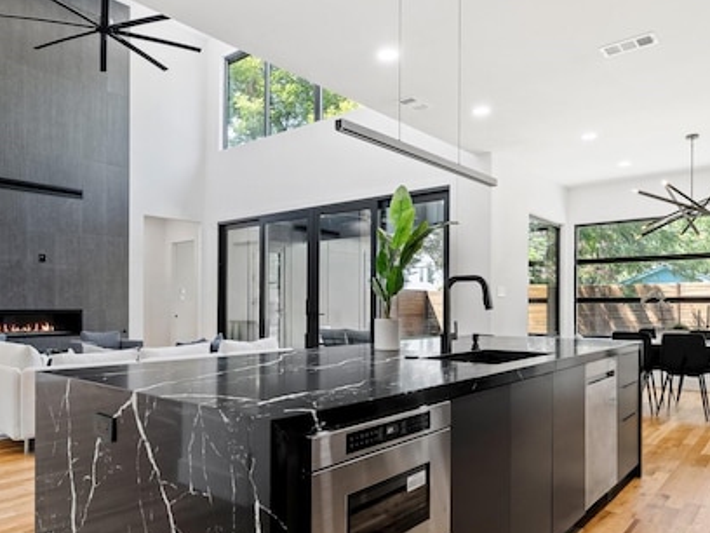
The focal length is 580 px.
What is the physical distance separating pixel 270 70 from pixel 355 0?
5991 millimetres

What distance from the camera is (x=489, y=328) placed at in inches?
254

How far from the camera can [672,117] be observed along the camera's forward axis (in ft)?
17.6

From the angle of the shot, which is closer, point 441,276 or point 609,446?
point 609,446

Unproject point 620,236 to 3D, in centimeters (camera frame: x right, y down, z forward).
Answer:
(356, -39, 801)

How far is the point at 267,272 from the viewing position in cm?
866

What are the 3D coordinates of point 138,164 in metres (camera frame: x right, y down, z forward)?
(-3.33, -1.55, 8.88)

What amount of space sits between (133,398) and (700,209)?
6.33m

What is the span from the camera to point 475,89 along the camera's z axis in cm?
474

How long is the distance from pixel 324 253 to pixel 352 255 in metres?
0.43

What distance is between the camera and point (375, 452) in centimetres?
141

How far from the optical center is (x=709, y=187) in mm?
7343

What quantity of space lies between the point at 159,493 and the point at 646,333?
20.8ft

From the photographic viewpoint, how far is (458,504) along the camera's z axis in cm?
176

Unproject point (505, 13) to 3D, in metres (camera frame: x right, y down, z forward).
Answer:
(0.87, -1.47, 3.54)

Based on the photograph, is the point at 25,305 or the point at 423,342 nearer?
the point at 423,342

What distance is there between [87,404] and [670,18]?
148 inches

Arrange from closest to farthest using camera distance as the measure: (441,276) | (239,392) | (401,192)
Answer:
(239,392) → (401,192) → (441,276)

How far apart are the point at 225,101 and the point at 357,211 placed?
144 inches

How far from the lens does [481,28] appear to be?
3734 millimetres

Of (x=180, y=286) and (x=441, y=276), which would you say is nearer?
(x=441, y=276)

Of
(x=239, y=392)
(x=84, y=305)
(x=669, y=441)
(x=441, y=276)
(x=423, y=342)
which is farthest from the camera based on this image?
(x=84, y=305)

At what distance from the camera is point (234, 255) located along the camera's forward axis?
9295 mm
